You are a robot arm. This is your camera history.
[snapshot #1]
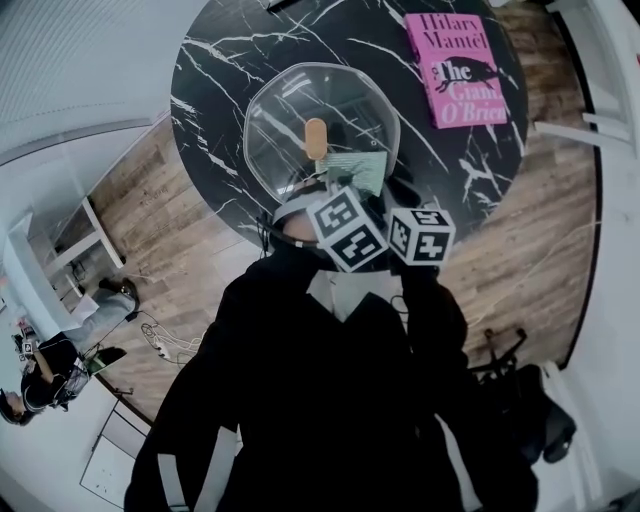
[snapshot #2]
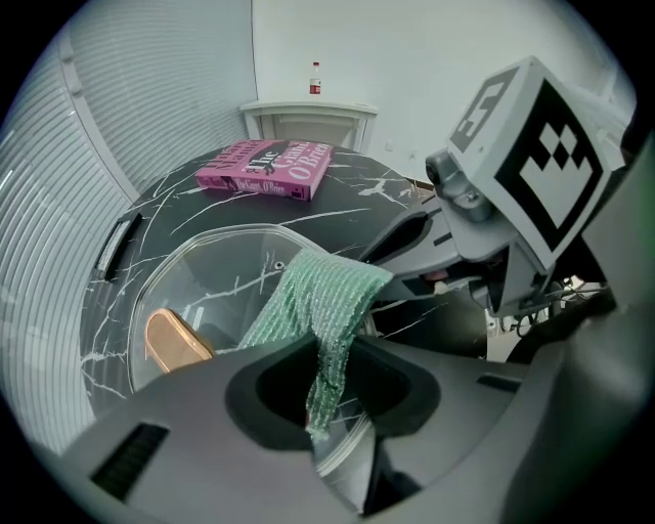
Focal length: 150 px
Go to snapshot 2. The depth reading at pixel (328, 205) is 9.3 inches.
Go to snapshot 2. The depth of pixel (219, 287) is 6.2 inches.
